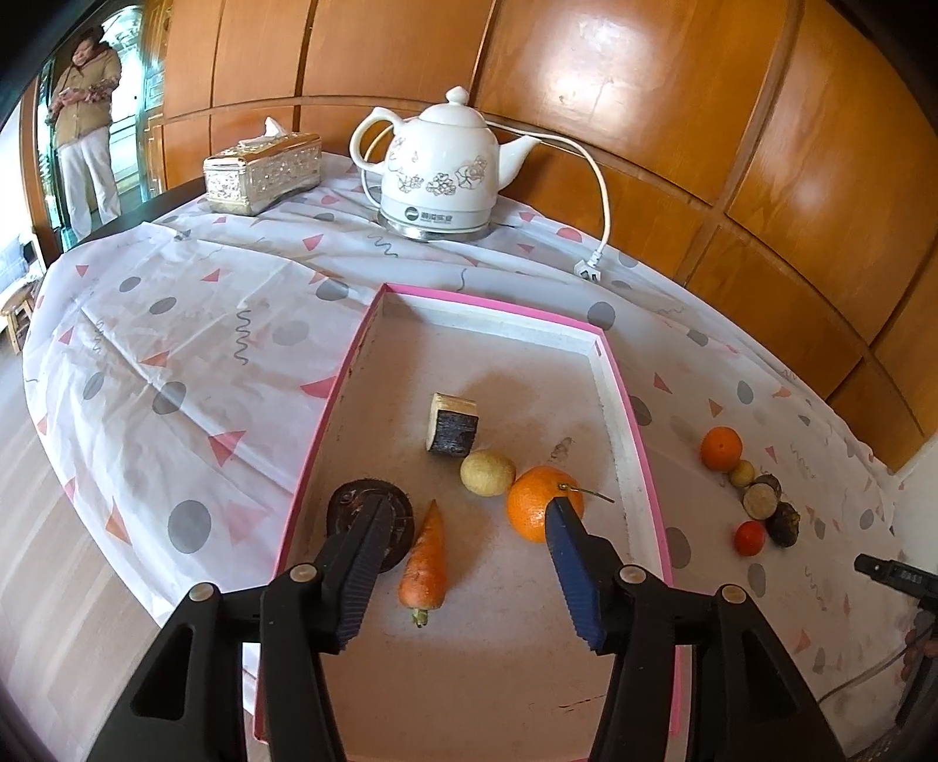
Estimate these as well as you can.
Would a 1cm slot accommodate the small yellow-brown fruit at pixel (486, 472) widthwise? nope
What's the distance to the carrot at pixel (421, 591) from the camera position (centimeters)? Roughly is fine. Close to 14cm.
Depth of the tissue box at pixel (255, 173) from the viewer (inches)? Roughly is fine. About 14in.
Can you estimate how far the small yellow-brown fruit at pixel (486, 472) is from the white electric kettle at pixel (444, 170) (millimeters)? Somewhere around 333mm.
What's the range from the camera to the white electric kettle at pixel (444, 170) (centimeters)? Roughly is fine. About 34cm.
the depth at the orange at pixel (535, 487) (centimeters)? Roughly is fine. It's 17cm away.
